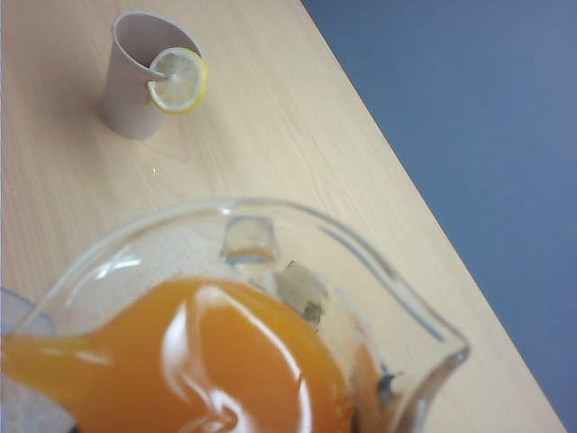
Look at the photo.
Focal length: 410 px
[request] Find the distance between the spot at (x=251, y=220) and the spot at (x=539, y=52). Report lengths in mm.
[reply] Around 411 millimetres, point to point.
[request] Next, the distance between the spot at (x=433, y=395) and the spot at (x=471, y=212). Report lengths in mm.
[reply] The distance is about 276 millimetres.
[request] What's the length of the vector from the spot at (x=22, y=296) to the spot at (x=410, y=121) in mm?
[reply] Straight line: 556 millimetres.
